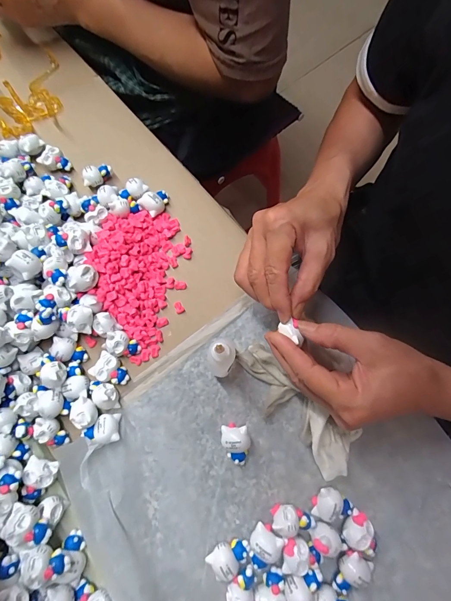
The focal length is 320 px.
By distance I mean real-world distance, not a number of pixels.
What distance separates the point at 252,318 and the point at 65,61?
417mm

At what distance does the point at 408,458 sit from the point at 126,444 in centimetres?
25.5

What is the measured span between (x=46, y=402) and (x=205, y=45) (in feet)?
1.336

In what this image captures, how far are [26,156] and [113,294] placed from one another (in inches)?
8.21

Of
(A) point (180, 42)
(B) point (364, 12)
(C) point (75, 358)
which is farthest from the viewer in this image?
(B) point (364, 12)

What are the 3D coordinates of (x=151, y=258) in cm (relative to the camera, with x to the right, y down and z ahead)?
(-7.8, -4.4, 34.2)

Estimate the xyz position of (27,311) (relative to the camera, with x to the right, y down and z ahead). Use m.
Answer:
(-0.180, 0.010, 0.295)

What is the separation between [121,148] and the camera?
0.390 m

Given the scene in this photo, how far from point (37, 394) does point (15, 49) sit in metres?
0.465

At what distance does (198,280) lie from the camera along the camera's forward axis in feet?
1.128

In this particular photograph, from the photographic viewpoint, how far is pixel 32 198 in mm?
354

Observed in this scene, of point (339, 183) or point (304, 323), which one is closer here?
point (304, 323)

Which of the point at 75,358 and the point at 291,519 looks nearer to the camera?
the point at 291,519

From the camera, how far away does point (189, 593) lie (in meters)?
0.271

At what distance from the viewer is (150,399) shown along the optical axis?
312mm

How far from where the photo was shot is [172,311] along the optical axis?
0.335m

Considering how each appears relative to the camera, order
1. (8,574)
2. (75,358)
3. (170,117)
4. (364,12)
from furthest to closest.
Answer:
(364,12) → (170,117) → (75,358) → (8,574)

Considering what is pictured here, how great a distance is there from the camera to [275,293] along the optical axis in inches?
9.95

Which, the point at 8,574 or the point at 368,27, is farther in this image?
the point at 368,27

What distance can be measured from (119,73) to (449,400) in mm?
529

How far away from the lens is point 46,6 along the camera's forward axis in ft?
1.219

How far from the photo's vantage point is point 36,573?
9.19 inches

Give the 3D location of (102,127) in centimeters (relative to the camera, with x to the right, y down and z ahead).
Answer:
(-15.4, -21.7, 40.6)
